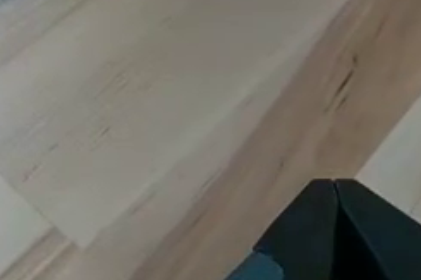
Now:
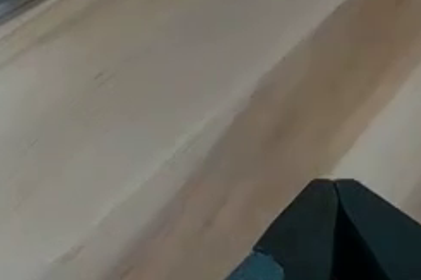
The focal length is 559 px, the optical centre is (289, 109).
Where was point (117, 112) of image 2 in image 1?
[185, 57]
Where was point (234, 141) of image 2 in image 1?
[304, 85]
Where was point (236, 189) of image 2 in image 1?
[308, 134]
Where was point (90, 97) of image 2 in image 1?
[156, 42]
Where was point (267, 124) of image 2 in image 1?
[336, 68]
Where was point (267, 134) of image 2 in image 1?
[337, 78]
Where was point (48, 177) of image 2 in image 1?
[120, 122]
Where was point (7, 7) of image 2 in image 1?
out of view
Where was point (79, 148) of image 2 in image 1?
[149, 93]
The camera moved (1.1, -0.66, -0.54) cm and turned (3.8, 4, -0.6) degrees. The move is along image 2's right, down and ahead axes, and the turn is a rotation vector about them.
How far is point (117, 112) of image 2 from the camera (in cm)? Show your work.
Match in image 1: (185, 57)
Lens distortion: small
Without the rotation = (185, 57) rotated by (-3.8, -4, 0.6) degrees = (145, 92)
Disparity in x = 145 - 117 = 28 px
Pixels from centre = 145 - 289 = -144 px
Depth = (focal length * move right - pixels from centre * move ahead) / disparity = (559 * 1.1 - (-144) * (-0.54)) / 28 = (614.9 - 77.76) / 28 = 537.14 / 28 = 19.2 cm
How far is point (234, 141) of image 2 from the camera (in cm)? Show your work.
Match in image 1: (304, 85)
Lens distortion: small
Without the rotation = (304, 85) rotated by (-3.8, -4, 0.6) degrees = (265, 122)
Disparity in x = 265 - 234 = 31 px
Pixels from centre = 265 - 289 = -24 px
Depth = (focal length * move right - pixels from centre * move ahead) / disparity = (559 * 1.1 - (-24) * (-0.54)) / 31 = (614.9 - 12.96) / 31 = 601.94 / 31 = 19.4 cm
